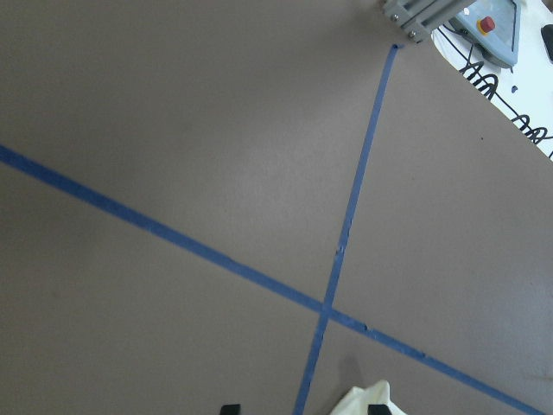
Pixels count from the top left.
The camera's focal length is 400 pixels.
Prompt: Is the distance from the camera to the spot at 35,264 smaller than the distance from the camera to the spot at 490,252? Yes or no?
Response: Yes

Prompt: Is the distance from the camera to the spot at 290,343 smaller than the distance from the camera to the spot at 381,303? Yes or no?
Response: Yes

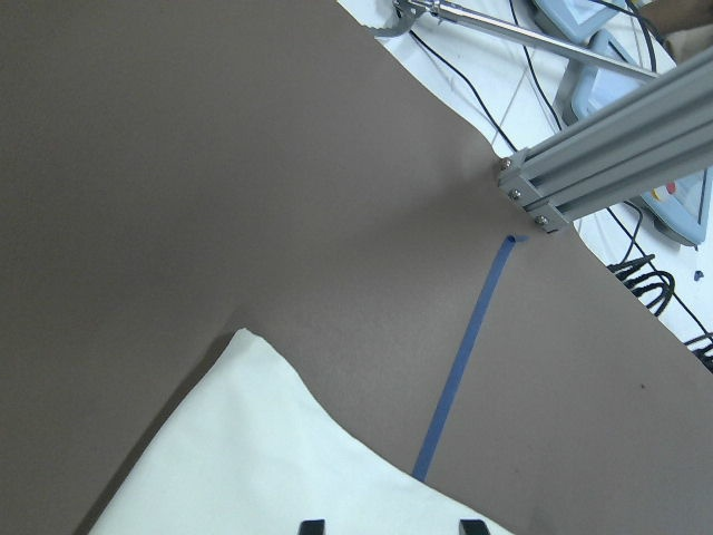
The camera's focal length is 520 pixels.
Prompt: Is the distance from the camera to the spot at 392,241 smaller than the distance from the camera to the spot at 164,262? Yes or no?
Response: No

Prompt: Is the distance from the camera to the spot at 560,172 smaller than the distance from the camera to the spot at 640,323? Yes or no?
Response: Yes

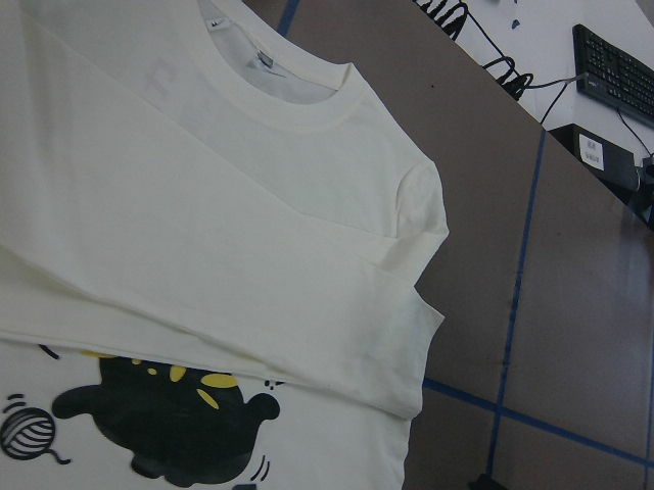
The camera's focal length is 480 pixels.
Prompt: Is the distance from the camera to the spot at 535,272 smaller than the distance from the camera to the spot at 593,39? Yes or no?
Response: Yes

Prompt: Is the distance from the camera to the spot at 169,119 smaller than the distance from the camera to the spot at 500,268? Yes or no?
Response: Yes

